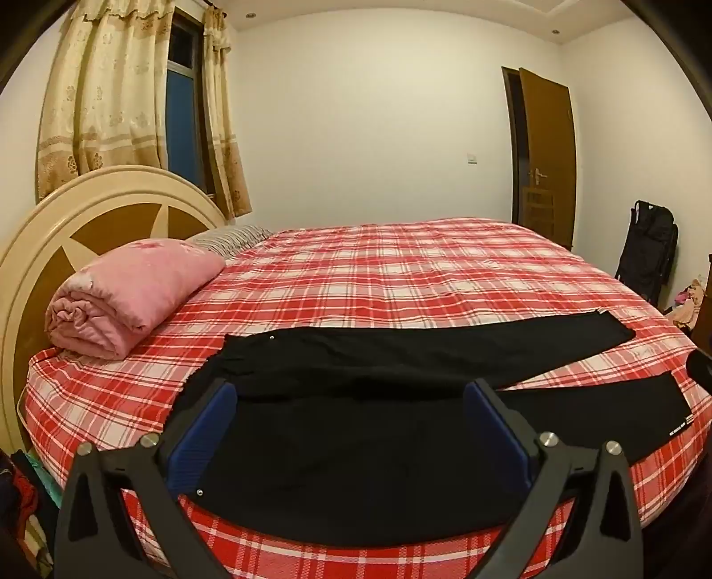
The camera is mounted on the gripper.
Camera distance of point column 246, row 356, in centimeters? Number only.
45.1
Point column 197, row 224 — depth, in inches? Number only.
55.6
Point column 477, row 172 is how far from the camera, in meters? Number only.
2.180
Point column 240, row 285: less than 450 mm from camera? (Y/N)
N
